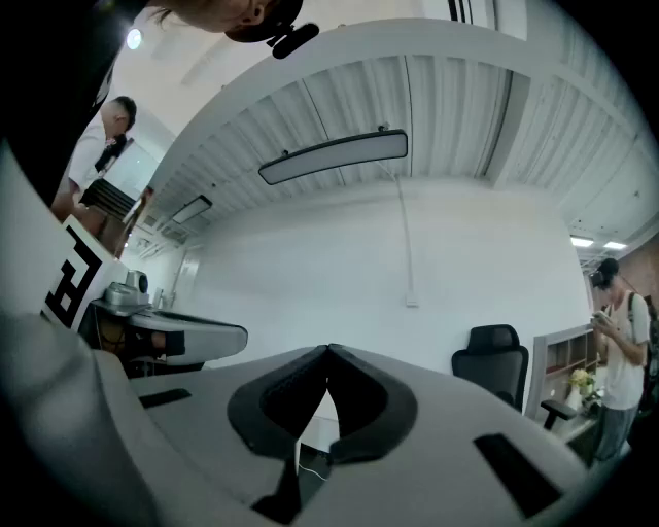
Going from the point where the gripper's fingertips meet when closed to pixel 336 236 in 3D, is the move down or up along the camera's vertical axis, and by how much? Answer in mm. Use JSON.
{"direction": "up", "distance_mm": 327}

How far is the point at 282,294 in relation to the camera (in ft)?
4.457

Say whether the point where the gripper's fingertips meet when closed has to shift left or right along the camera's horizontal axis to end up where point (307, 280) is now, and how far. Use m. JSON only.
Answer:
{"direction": "left", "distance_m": 0.180}

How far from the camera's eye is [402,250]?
1165 millimetres

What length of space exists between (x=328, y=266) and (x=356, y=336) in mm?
606

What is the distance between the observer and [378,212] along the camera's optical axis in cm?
138.1

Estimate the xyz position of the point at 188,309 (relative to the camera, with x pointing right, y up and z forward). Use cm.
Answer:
(-206.4, -64.5, 178.5)

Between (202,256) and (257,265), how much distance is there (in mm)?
1444

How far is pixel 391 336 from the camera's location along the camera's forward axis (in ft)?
3.130

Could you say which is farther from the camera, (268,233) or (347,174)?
(268,233)

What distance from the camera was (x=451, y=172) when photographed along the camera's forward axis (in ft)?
4.186

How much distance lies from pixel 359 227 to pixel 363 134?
0.759 meters

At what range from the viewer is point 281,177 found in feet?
4.047

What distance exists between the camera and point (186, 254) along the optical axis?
96.65 inches

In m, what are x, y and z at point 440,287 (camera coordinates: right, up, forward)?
(0.792, -0.157, 0.961)

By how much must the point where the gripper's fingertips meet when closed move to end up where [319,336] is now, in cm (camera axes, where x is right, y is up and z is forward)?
(-6.2, -48.0, 100.5)

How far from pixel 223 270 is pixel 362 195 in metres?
1.919

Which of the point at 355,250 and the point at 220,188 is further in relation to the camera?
the point at 220,188

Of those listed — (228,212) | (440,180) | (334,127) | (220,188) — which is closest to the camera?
(334,127)

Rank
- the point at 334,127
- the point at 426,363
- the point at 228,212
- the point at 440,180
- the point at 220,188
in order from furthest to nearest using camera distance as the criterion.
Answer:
the point at 228,212 → the point at 220,188 → the point at 440,180 → the point at 334,127 → the point at 426,363

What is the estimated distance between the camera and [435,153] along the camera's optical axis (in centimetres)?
114.6

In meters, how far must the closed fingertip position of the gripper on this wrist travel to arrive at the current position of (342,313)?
1.070

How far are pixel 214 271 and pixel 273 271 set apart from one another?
1.083 m

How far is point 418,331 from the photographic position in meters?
0.905

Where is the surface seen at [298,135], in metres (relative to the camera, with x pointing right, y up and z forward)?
(-0.277, 1.177, 1.143)

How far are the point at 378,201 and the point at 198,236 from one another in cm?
331.4

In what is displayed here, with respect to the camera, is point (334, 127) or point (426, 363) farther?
point (334, 127)
